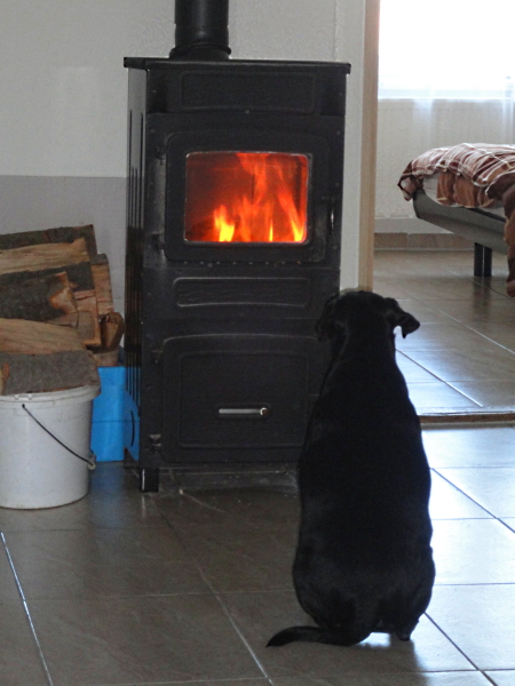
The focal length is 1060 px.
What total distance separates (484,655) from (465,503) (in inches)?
36.1

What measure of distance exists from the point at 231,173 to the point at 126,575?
3.59ft

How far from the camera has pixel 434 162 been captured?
6.75m

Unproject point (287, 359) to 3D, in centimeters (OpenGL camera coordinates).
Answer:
(8, -5, -296)

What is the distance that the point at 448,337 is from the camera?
17.3 ft

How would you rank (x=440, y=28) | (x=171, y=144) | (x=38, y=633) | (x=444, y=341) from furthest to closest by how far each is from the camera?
(x=440, y=28), (x=444, y=341), (x=171, y=144), (x=38, y=633)

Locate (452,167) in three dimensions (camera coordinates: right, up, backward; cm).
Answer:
(118, 106, -644)

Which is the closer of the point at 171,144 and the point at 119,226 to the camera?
the point at 171,144

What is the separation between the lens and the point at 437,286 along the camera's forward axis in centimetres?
680

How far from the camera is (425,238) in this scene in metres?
8.47

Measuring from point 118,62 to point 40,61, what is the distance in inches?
9.4

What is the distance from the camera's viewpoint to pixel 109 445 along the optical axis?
3.28 metres

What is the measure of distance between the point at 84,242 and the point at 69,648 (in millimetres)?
1477

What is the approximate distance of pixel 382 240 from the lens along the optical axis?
838 cm

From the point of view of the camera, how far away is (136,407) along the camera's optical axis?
2996mm

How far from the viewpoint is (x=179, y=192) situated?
2.81 metres

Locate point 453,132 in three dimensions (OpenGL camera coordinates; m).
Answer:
(1.53, 1.64, -8.27)

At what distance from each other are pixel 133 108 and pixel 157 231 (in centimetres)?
50

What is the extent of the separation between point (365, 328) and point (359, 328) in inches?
0.5

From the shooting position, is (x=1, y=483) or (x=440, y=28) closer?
(x=1, y=483)

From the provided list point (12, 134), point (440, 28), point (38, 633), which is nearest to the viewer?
point (38, 633)

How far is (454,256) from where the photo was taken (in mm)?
8109

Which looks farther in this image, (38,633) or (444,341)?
(444,341)
